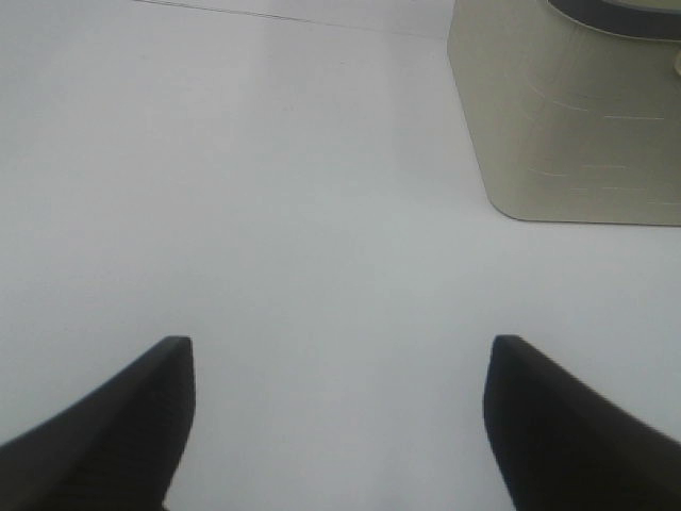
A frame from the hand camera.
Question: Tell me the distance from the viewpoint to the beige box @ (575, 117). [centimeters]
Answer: 37.6 cm

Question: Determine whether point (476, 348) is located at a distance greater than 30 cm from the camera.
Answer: yes

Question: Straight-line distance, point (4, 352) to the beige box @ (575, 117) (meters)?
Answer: 0.419 m

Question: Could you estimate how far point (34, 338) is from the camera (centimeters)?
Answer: 36.4 cm

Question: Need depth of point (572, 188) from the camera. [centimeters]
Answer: 43.1 cm

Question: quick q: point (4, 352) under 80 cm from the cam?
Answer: yes

